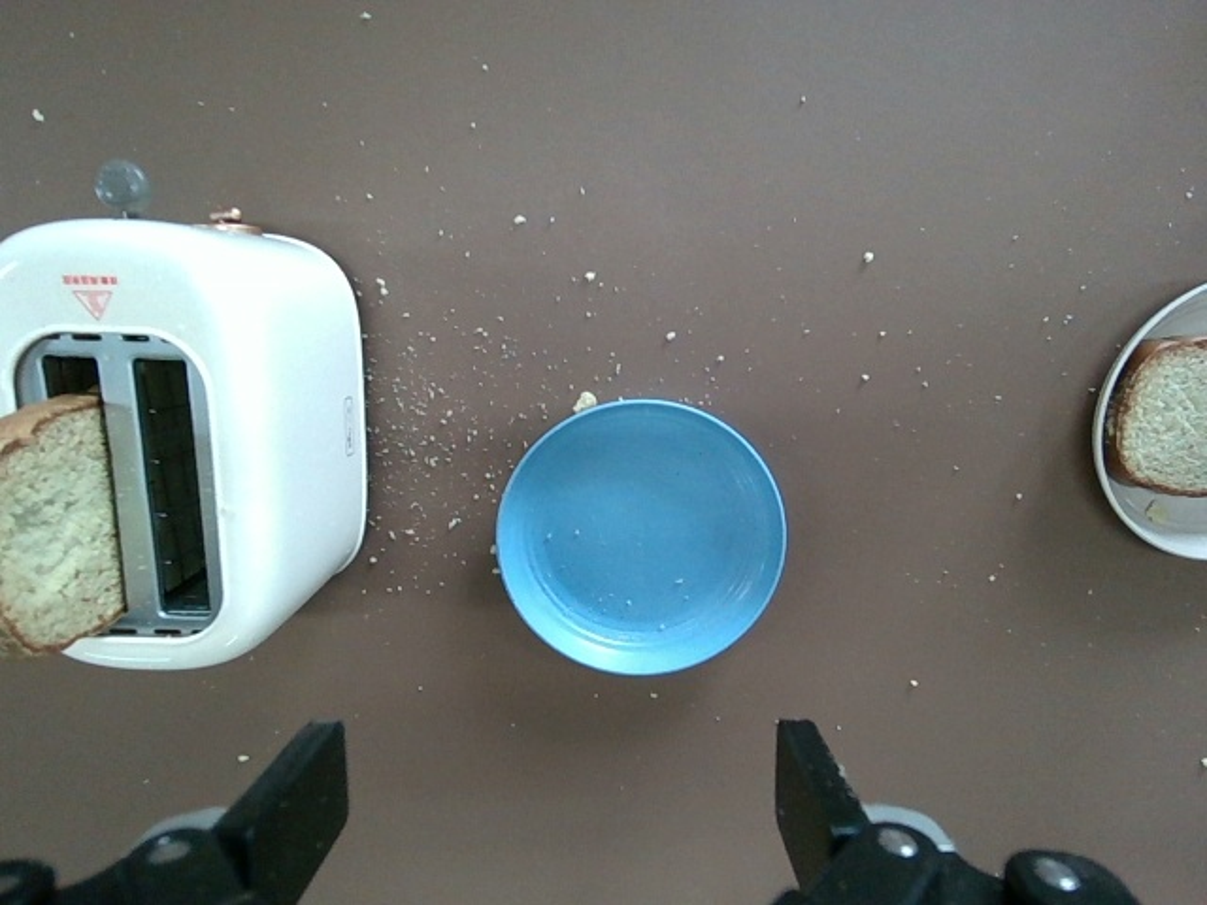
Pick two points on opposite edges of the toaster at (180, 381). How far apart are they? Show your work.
True size: about 21.4 cm
Endpoints: (174, 226), (193, 666)
Apparent size = sqrt((193 - 174)^2 + (666 - 226)^2) = 440 px
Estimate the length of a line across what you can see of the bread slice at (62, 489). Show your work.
True size: about 11.3 cm
Endpoints: (62, 396), (62, 649)
Apparent size = 649 - 396 = 253 px
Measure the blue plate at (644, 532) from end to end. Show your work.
True size: about 19.7 cm
Endpoints: (496, 537), (785, 537)
Apparent size = 785 - 496 = 289 px
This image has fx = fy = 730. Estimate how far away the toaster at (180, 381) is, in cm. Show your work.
Depth = focal length * true size / apparent size = 730 * 21.4 / 440 = 35.5 cm
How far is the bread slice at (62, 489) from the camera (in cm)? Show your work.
Depth = focal length * true size / apparent size = 730 * 11.3 / 253 = 32.6 cm
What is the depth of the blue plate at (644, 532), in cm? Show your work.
Depth = focal length * true size / apparent size = 730 * 19.7 / 289 = 49.8 cm
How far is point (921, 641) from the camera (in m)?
0.546
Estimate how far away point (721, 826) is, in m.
0.581
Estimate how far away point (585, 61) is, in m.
0.455
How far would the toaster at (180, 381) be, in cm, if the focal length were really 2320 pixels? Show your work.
Depth = focal length * true size / apparent size = 2320 * 21.4 / 440 = 112.8 cm
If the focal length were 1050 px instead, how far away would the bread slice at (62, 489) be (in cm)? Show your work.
Depth = focal length * true size / apparent size = 1050 * 11.3 / 253 = 46.9 cm
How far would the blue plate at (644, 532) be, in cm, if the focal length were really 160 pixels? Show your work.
Depth = focal length * true size / apparent size = 160 * 19.7 / 289 = 10.9 cm
